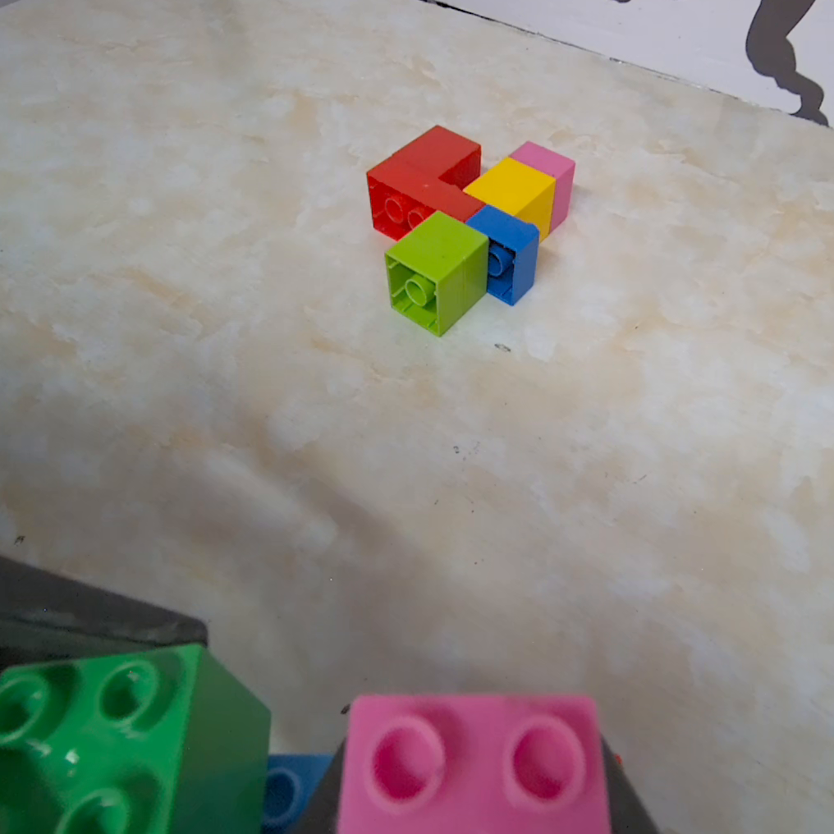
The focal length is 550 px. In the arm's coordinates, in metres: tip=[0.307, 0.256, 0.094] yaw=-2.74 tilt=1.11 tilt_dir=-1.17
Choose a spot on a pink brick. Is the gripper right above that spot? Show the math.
Pink brick: pixel (474, 820)
Spot straight below the gripper: (477, 764)
Error right in the picture ≈ -0.001 m
Error up in the picture ≈ -0.010 m
Picture right, in the arm's axes = (cos(yaw), sin(yaw)) = (cos(-2.74), sin(-2.74)) = (-0.920, -0.391)
Picture up, in the arm's axes = (-sin(yaw), cos(yaw)) = (0.391, -0.920)
Move = error right · picture right + error up · picture up = -0.001 · (-0.920, -0.391) + (-0.010) · (0.391, -0.920) = (-0.003, 0.010) m
Target = tip + move = (0.307, 0.256) + (-0.003, 0.010) = (0.304, 0.266) m
Length of the move = √((-0.003)² + 0.010²) = 0.010 m
Lined up (within 0.02 m)? 0.010 < 0.02, so yes
